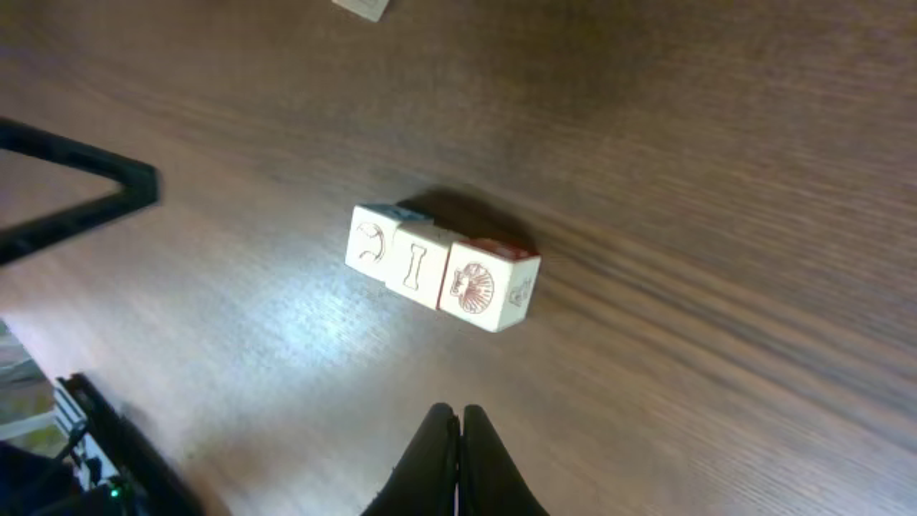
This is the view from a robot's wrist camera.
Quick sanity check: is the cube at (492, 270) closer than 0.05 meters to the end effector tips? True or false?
False
